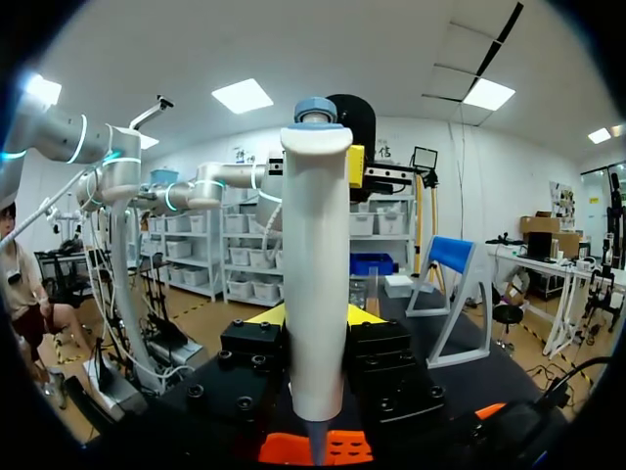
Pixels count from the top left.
Question: From where the camera stands, is the surface at (381, 156) or the surface at (238, 183) closer? Reply in plain English.
Answer: The surface at (238, 183) is the nearer one.

Question: Check if the surface at (213, 306) is closer to camera than the surface at (173, 218). Return a boolean.
Answer: True

Question: depth of the surface at (336, 55)
[m] Reply in plain English.
Answer: Approximately 1.43 m.

Question: If I'm looking through this camera, how far away is the surface at (293, 100)? [m] Reply in plain English.
Answer: 2.26 m.

Question: Where along the depth axis is the surface at (247, 289), counting from the camera? [m] Reply in plain English.
Answer: I'd say 2.42 m.

Question: What distance separates the surface at (381, 156) from the surface at (247, 289)? [m] Reply in plain English.
Answer: ~2.48 m

